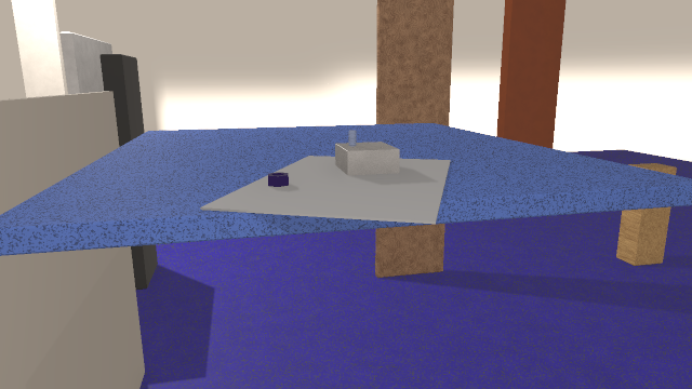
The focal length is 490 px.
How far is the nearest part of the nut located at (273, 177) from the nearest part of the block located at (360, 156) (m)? About 0.091 m
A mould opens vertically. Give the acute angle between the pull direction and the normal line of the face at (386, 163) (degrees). About 90 deg
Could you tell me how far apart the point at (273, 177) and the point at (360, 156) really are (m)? About 0.135 m
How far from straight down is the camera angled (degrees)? About 77 deg
